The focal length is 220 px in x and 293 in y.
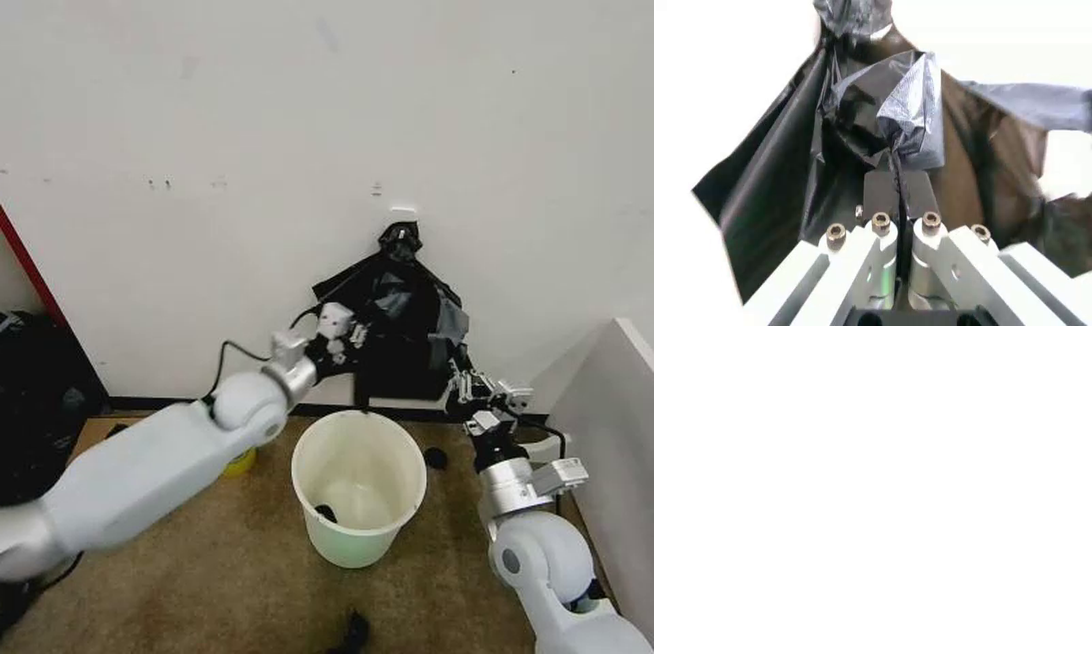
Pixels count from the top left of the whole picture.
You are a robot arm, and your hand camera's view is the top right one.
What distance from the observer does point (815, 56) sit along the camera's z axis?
207 millimetres

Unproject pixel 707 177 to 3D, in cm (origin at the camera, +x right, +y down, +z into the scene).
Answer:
(-13.6, 0.8, 17.9)

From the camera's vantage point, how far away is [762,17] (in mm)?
178

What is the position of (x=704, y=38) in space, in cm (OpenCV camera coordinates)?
(-12.4, -6.9, 15.9)

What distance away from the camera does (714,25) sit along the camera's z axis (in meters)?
0.16

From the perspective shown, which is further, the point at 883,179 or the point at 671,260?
the point at 671,260

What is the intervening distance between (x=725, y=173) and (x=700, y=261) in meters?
0.07

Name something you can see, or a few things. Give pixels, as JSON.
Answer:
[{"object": "bag", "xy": [884, 109]}]

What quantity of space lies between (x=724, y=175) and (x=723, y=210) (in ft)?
0.07

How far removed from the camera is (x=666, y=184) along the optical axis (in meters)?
0.16

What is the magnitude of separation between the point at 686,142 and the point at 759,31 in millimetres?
86

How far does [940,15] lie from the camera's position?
29.3cm

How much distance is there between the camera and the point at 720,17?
0.16 meters

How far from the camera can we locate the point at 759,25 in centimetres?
17.8

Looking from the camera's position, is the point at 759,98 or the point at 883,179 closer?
the point at 883,179

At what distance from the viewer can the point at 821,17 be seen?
0.20 metres

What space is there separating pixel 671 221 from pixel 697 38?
0.354 feet

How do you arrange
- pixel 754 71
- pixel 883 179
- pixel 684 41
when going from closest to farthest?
1. pixel 883 179
2. pixel 684 41
3. pixel 754 71
